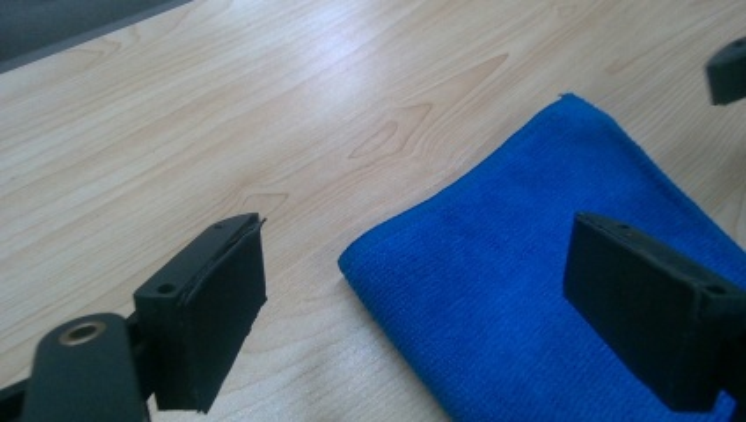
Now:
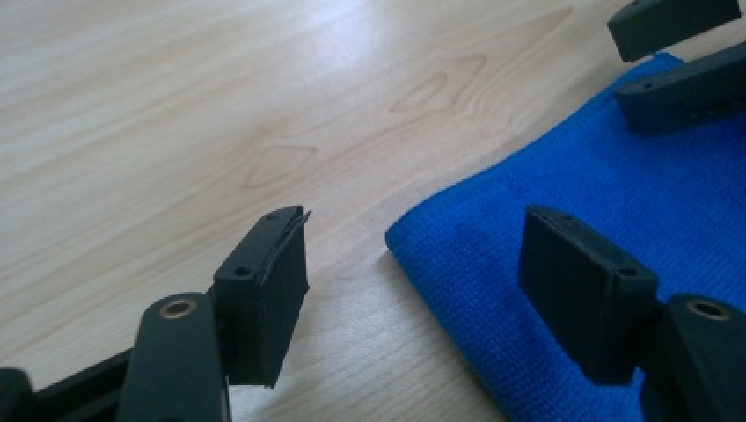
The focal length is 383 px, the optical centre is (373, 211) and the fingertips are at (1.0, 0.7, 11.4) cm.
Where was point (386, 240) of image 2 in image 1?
[339, 265]
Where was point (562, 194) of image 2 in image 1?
[486, 218]
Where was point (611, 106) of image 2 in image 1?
[529, 140]
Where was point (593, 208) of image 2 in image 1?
[514, 228]
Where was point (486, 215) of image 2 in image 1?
[416, 241]
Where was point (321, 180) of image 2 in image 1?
[292, 220]
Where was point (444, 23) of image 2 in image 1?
[396, 77]
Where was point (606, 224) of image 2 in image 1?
[526, 240]
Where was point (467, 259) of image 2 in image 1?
[397, 278]
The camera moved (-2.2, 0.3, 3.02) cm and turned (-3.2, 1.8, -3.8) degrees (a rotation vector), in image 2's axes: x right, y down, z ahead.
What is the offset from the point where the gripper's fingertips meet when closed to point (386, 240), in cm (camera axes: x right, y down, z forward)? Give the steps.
Same point in image 1: (339, 265)
Lens distortion: small
Without the rotation = (339, 265) rotated by (3.2, -1.8, 3.8) degrees = (324, 241)
Disparity in x = 324 - 386 = -62 px
Pixels from centre = 324 - 373 = -49 px
Depth = (focal length * move right - pixels from centre * move ahead) / disparity = (383 * (-2.2) - (-49) * 3.02) / (-62) = (-842.6 - (-147.98)) / (-62) = -694.62 / (-62) = 11.2 cm
Right of the camera = (x - centre x) * depth / focal length = (386 - 373) * 11.2 / 383 = 0.4 cm
Down from the camera = (y - centre y) * depth / focal length = (240 - 211) * 11.2 / 383 = 0.8 cm
Offset = (right, down, depth) - fingertips = (0.4, 0.8, 11.2) - (1.0, 0.7, 11.4) = (-0.6, 0.1, -0.2) cm
Between the fingers? yes
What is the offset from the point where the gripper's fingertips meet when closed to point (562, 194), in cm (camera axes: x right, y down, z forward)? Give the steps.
Same point in image 1: (486, 218)
Lens distortion: small
Without the rotation = (486, 218) rotated by (3.2, -1.8, 3.8) degrees = (473, 204)
Disparity in x = 473 - 562 = -89 px
Pixels from centre = 473 - 373 = 100 px
Depth = (focal length * move right - pixels from centre * move ahead) / disparity = (383 * (-2.2) - 100 * 3.02) / (-89) = (-842.6 - 302) / (-89) = -1144.6 / (-89) = 12.9 cm
Right of the camera = (x - centre x) * depth / focal length = (562 - 373) * 12.9 / 383 = 6.4 cm
Down from the camera = (y - centre y) * depth / focal length = (194 - 211) * 12.9 / 383 = -0.6 cm
Offset = (right, down, depth) - fingertips = (6.4, -0.6, 12.9) - (1.0, 0.7, 11.4) = (5.4, -1.3, 1.5) cm
Between the fingers? no
